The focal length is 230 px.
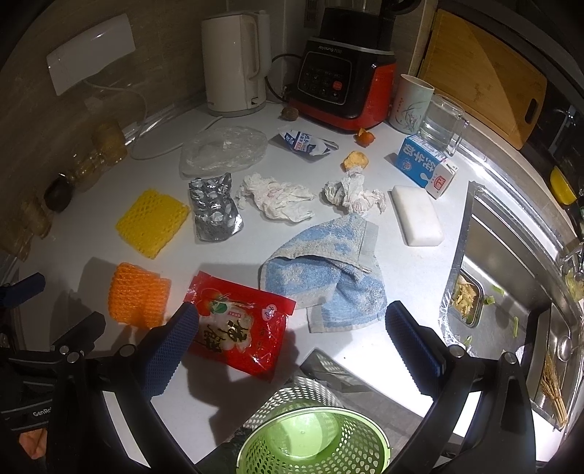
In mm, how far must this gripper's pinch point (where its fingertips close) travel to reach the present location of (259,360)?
107

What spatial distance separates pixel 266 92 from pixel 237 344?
543 mm

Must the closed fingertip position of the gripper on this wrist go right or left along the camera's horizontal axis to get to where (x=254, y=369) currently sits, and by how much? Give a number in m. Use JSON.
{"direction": "left", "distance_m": 0.036}

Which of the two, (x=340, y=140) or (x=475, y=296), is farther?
(x=475, y=296)

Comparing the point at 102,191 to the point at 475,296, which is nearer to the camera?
the point at 102,191

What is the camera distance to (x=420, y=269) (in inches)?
10.25

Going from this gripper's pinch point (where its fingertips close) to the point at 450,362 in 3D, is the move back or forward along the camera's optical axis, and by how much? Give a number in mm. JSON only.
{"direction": "back", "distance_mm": 73}

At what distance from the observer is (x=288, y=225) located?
0.954 feet

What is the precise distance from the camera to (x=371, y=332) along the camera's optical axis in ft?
0.716

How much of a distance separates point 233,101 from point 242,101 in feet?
0.064

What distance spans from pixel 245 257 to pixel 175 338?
18.5cm

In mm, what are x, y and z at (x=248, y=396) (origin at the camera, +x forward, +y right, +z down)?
(179, -42, 152)

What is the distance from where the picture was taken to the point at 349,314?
22.8cm

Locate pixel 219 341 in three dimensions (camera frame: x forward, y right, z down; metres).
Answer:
(0.203, -0.072, 0.101)

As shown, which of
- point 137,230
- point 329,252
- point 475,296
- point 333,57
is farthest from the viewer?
point 475,296

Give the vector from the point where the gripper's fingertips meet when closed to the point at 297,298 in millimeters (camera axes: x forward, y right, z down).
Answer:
(102, 6, 24)

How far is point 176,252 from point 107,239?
0.141 m

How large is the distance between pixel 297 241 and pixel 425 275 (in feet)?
0.576

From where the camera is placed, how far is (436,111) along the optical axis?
1.232 feet

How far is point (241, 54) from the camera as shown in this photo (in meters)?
0.328

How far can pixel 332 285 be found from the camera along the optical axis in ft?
0.738

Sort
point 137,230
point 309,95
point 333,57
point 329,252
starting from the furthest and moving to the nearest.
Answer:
point 309,95, point 333,57, point 137,230, point 329,252

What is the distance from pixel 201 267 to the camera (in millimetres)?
252

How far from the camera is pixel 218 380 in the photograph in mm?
186

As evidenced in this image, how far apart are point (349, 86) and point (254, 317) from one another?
41.4 centimetres

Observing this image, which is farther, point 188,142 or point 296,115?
point 296,115

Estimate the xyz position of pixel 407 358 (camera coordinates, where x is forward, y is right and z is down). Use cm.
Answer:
(7.6, 4.9, 5.0)
